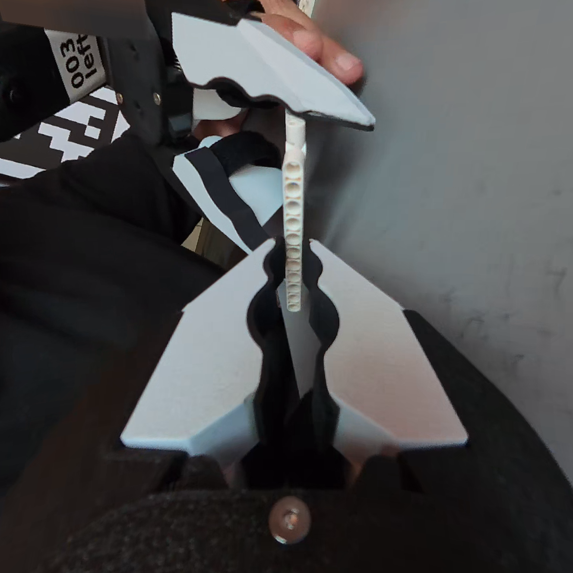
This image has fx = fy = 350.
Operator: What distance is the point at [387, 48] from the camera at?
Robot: roughly 15.5cm
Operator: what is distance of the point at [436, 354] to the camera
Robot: roughly 8.1cm
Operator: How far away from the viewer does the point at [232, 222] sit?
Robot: roughly 19.8cm
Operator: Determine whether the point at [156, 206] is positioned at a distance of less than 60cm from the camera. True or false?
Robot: true
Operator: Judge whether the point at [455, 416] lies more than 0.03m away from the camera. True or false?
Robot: true
